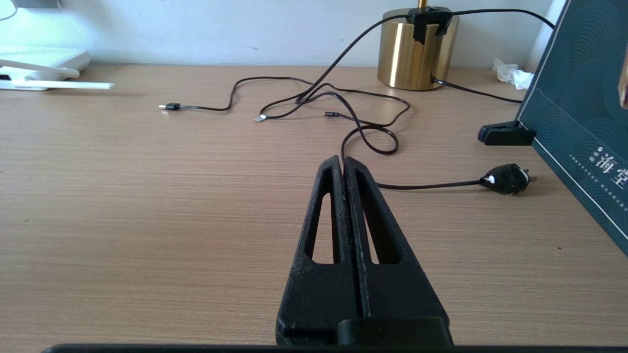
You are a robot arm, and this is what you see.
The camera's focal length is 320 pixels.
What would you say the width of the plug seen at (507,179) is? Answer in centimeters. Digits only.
4.2
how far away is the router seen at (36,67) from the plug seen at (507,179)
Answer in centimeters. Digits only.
69.6
